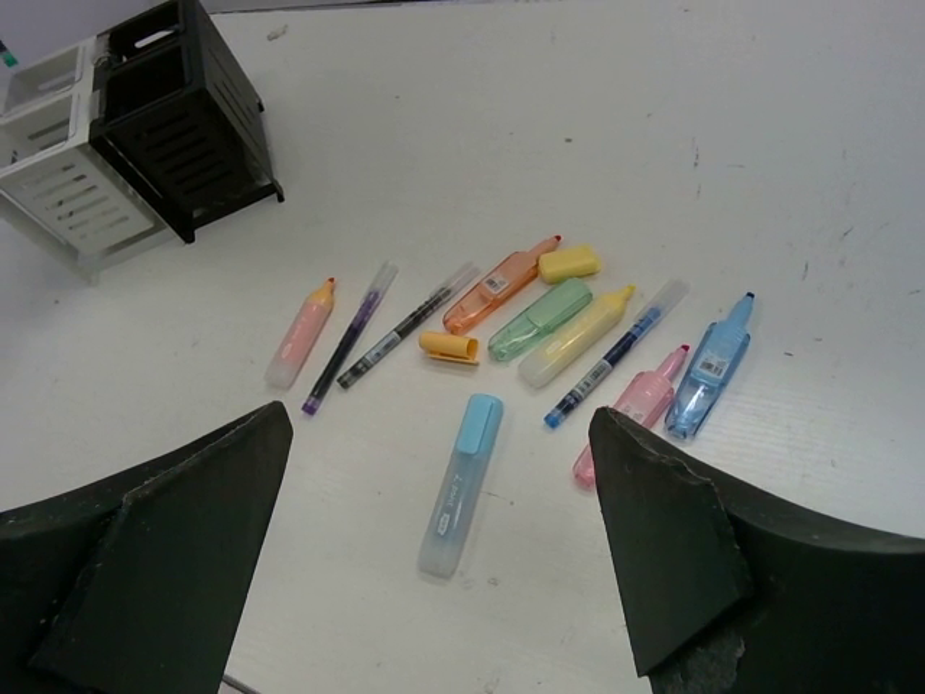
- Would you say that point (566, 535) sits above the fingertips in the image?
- No
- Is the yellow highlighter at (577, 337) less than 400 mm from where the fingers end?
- Yes
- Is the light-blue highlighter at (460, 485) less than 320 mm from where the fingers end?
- Yes
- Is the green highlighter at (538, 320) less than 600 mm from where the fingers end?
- Yes
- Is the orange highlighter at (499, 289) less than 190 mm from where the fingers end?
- No
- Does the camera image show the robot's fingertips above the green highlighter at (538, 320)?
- No
